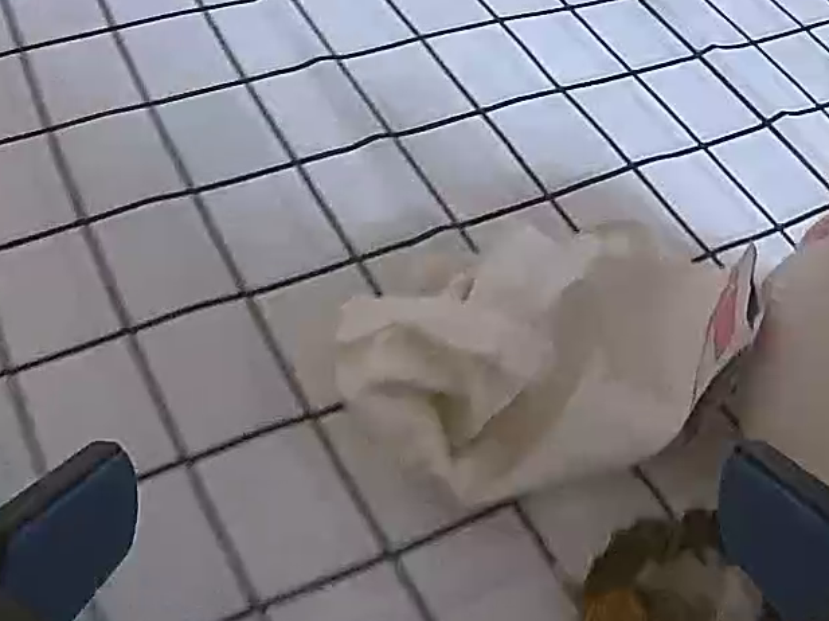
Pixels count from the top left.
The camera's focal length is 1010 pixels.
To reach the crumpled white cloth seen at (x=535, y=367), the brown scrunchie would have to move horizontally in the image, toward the left.
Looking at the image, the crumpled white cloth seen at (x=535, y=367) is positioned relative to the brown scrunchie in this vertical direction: up.
